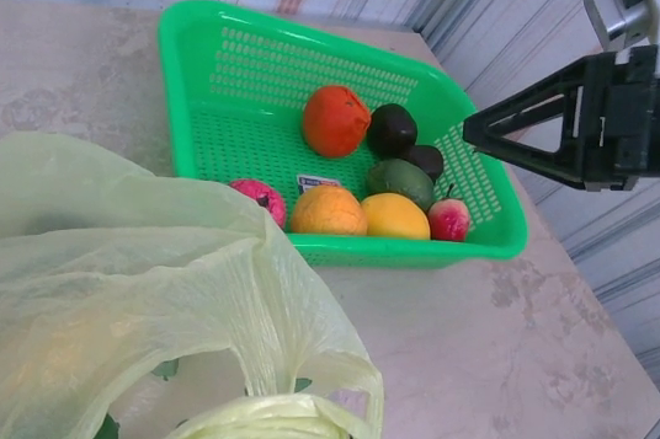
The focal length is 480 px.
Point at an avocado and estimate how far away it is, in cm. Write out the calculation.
Location: (394, 175)
Endpoints: (368, 171), (432, 191)
Span in pixels = sqrt((432 - 368)**2 + (191 - 171)**2) = 67 px
Real span ~ 7.4 cm
Distance from the camera = focal length * real span / span in pixels = 480 * 7.4 / 67 = 53.0 cm
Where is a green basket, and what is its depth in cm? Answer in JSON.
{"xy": [244, 70], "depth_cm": 49.2}
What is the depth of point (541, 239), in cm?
70.7
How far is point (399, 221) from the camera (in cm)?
48.3
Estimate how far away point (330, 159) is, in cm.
55.9
